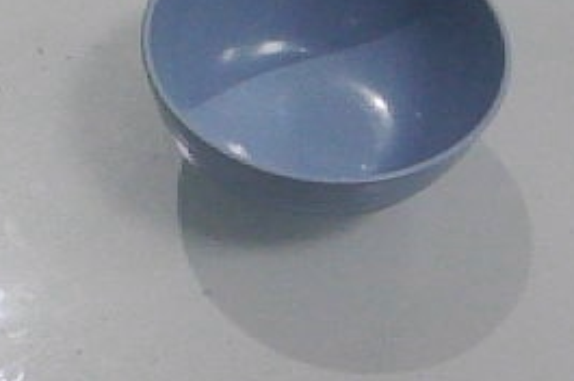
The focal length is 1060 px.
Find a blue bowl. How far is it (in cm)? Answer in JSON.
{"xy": [323, 59], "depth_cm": 45.3}
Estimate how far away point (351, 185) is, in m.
0.355
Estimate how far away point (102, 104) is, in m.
0.450
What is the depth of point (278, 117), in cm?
44.1
